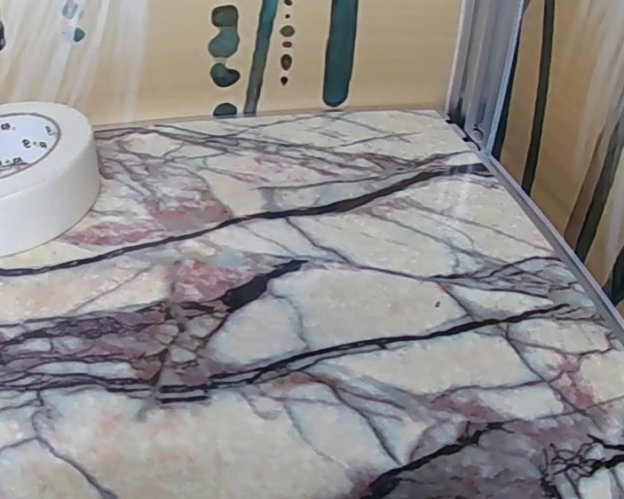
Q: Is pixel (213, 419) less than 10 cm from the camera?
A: No.
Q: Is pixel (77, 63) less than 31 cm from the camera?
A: No.
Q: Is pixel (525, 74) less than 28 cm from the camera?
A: No.
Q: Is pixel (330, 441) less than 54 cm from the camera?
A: Yes.
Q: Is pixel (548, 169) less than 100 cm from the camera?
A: Yes.
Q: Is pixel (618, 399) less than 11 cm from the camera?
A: No.
